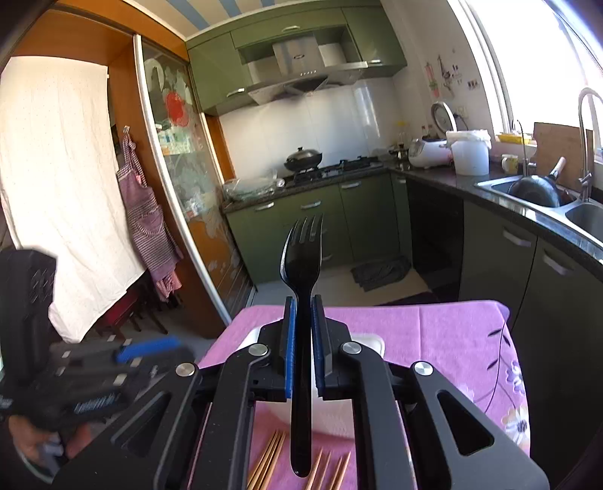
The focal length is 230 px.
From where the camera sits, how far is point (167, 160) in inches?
43.98

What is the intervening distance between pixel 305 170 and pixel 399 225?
0.880m

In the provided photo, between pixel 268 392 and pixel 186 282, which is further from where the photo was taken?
pixel 186 282

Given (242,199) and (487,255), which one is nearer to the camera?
(487,255)

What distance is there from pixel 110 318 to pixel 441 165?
247.7 centimetres

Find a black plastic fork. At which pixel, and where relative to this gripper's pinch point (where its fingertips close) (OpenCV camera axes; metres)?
[302, 264], offset (0.000, -0.028, 0.002)

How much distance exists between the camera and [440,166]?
1.158 metres

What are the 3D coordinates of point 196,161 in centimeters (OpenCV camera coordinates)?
(-73.2, -61.8, 146.0)

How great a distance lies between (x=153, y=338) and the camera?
5.523ft

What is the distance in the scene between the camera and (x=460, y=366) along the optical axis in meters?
0.258

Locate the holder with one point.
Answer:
(371, 341)

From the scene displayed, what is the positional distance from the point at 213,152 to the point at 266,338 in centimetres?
197.2

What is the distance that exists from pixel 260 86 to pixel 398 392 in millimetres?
1844

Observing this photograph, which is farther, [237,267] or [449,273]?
[237,267]

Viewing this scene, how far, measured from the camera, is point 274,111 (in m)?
1.879

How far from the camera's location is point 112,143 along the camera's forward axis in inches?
37.55

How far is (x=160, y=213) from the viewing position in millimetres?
1135

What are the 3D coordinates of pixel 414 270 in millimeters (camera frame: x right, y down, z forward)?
(905, 173, 1661)

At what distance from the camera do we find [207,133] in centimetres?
166.1
